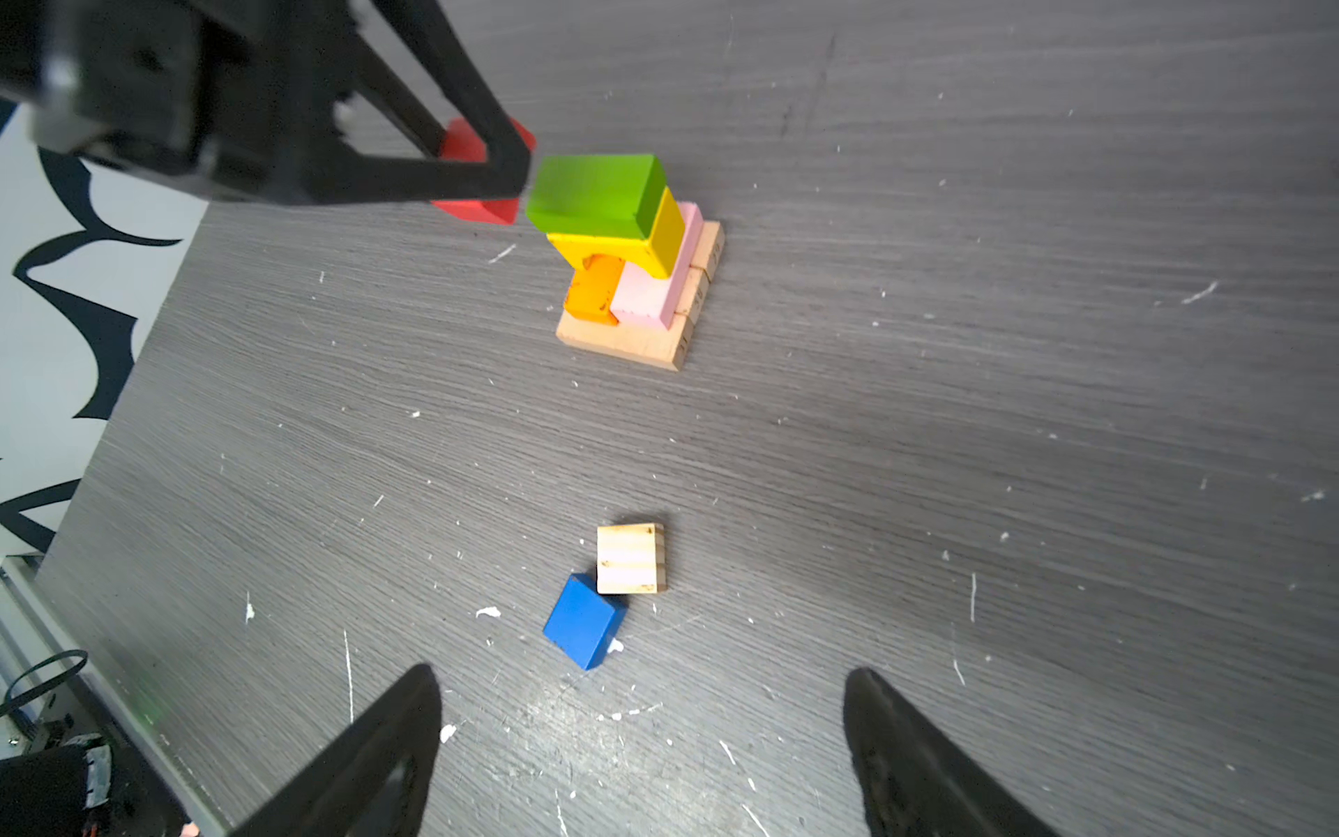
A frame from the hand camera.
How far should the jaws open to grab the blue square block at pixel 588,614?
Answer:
31 mm
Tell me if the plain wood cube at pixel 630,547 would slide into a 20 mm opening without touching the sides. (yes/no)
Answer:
no
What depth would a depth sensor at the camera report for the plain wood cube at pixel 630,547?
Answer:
220 mm
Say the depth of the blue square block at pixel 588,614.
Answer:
219 mm
